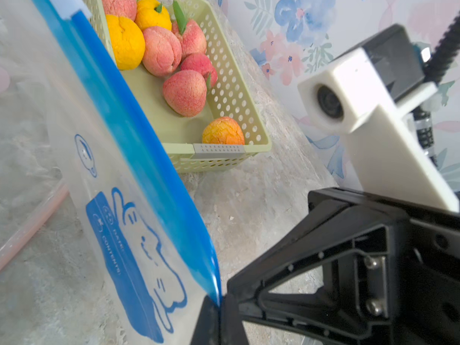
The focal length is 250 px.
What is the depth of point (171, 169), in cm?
8.6
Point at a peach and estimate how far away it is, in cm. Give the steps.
Location: (184, 88)
Edge pixels: (170, 106), (204, 80)
Span in the image = sqrt((204 - 170)^2 + (106 - 80)^2) = 43 px
Physical span ≈ 6.0 cm
Depth = focal length * physical span / span in the image = 250 * 6.0 / 43 = 34.9 cm
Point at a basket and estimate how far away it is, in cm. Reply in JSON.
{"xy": [193, 157], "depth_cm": 27.8}
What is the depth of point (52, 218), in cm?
23.2
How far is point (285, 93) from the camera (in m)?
0.70
